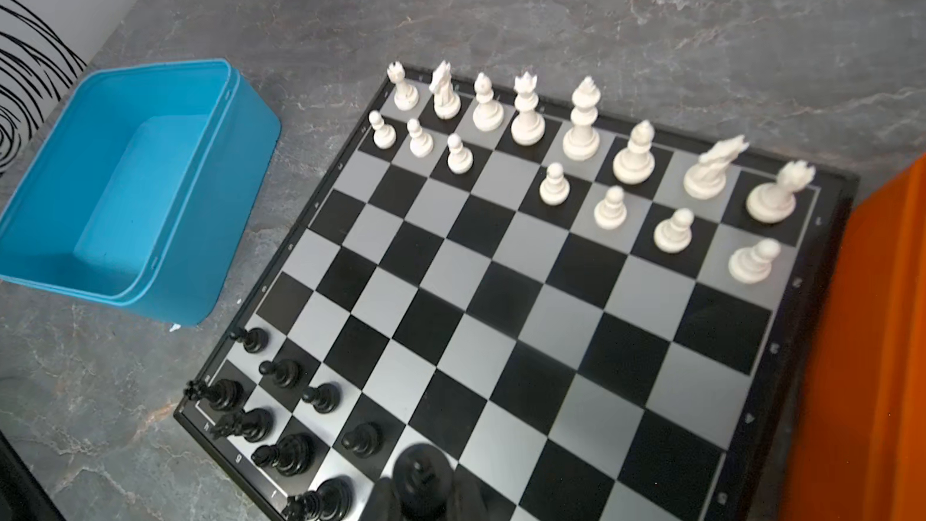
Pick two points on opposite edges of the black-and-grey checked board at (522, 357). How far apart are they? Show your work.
True span ≈ 28.2 cm
Edge pixels: (259, 285), (774, 426)
Span in pixels = √((774 − 259)² + (426 − 285)²) = 534 px
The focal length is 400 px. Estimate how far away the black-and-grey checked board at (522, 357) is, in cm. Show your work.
Distance from the camera = focal length × true span ÷ span in pixels = 400 × 28.2 ÷ 534 = 21.1 cm
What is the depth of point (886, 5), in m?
0.228
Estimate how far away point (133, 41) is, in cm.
47.7
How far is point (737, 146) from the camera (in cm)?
17.9
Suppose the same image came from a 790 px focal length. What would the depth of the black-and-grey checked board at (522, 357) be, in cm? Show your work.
Distance from the camera = focal length × true span ÷ span in pixels = 790 × 28.2 ÷ 534 = 41.7 cm
